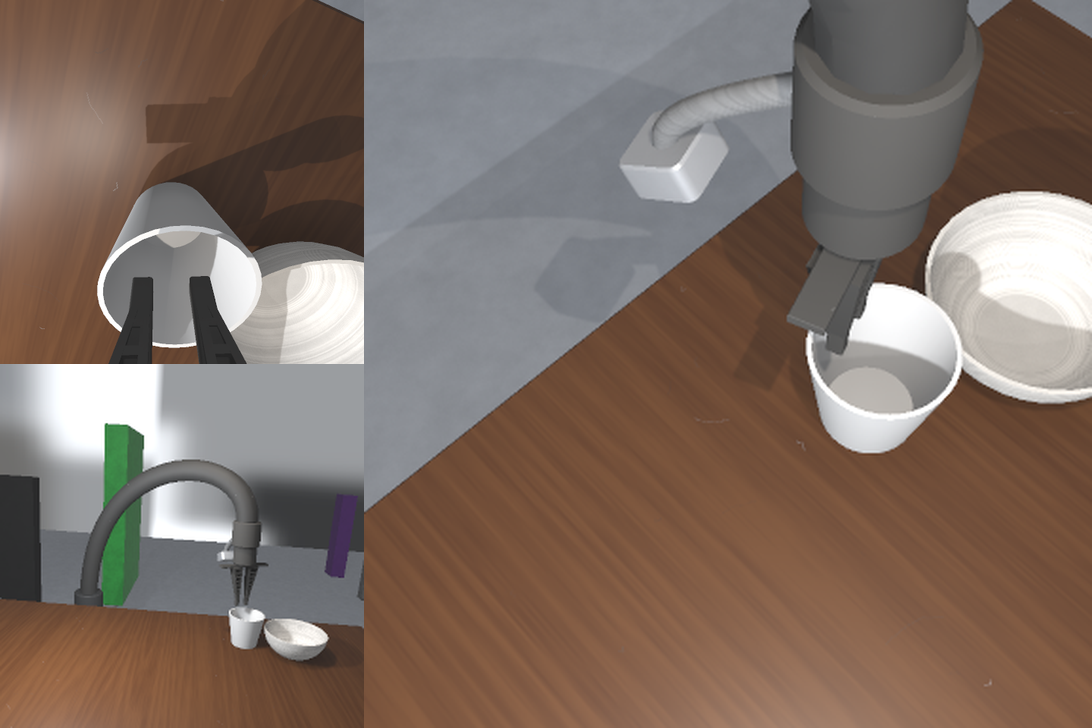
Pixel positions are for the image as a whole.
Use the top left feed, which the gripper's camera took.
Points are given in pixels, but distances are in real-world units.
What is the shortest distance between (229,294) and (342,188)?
0.127m

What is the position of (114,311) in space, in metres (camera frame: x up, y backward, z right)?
(-0.074, -0.150, -0.039)

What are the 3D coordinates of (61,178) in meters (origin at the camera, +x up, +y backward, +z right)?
(0.003, -0.191, -0.090)

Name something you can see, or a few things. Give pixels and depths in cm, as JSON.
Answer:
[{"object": "cup", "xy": [178, 264], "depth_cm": 20.9}, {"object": "bowl", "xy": [321, 308], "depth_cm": 25.6}]

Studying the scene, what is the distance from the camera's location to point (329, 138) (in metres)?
0.201

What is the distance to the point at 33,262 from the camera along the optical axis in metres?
0.219

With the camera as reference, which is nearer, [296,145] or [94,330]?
[296,145]

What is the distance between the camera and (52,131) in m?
0.176

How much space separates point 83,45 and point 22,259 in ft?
0.588

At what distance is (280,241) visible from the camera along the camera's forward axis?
23.6 centimetres

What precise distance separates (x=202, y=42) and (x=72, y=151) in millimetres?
112

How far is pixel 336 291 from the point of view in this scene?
0.246 m

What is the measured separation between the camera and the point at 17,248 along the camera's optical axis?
0.211 metres

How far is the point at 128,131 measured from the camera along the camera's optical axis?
0.597 ft

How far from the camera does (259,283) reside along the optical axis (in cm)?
14.6

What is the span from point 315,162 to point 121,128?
146 mm
